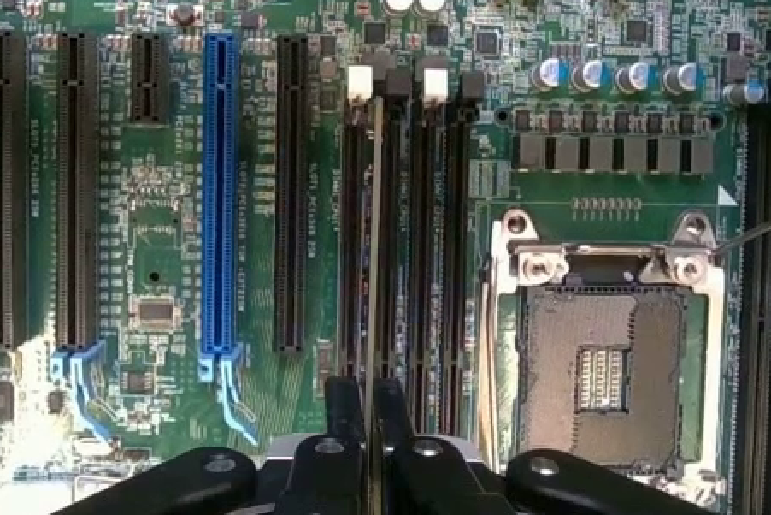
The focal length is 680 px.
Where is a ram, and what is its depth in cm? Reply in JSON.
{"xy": [373, 290], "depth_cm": 19.5}
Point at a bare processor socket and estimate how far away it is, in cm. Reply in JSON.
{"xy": [604, 367], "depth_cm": 20.4}
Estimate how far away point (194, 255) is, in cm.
19.9
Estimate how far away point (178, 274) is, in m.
0.20
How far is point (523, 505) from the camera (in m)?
0.10
